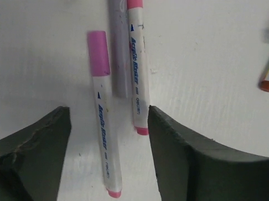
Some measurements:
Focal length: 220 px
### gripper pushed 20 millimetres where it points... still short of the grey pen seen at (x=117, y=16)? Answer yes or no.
yes

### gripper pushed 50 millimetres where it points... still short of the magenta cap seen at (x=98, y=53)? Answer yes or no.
no

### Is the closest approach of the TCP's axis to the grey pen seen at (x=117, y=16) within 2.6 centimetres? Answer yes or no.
no

